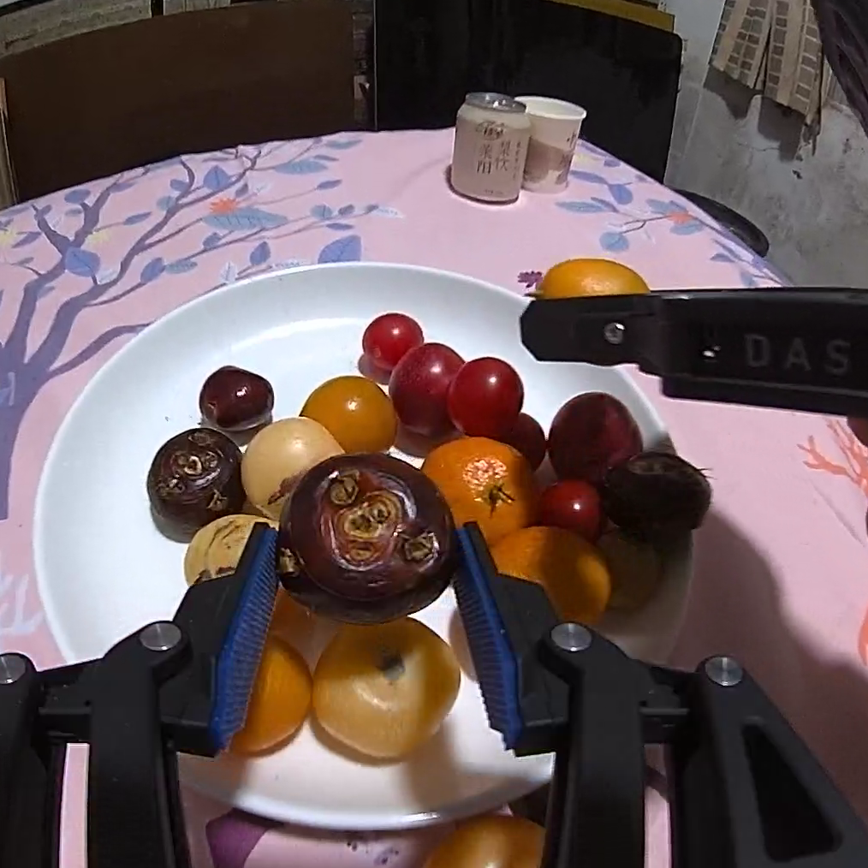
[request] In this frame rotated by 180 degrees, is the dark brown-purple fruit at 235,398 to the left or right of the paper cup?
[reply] Right.
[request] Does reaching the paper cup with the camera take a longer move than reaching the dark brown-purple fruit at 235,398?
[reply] Yes.
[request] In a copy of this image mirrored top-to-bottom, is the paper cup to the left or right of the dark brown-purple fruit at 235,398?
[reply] Right.
